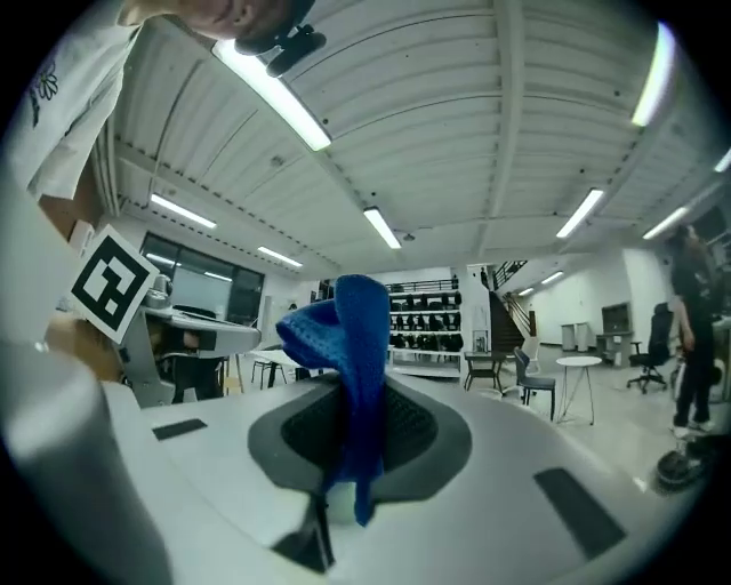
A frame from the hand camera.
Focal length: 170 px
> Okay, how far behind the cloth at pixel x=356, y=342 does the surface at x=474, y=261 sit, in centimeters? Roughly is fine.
The front-to-back separation from the cloth at pixel x=356, y=342 back to the surface at x=474, y=261 is 321 centimetres.
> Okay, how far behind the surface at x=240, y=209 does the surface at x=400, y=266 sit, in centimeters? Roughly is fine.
The front-to-back separation from the surface at x=240, y=209 back to the surface at x=400, y=266 is 169 centimetres.
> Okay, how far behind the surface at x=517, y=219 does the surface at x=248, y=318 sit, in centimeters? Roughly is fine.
The front-to-back separation from the surface at x=517, y=219 back to the surface at x=248, y=318 is 191 centimetres.
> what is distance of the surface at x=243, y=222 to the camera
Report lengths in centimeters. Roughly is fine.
In camera coordinates, the surface at x=243, y=222 has a depth of 251 centimetres.
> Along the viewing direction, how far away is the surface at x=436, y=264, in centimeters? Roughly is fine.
The surface at x=436, y=264 sits 370 centimetres from the camera.
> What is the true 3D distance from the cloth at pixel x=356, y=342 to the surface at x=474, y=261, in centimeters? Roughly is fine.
The real-world distance between the cloth at pixel x=356, y=342 and the surface at x=474, y=261 is approximately 401 centimetres.
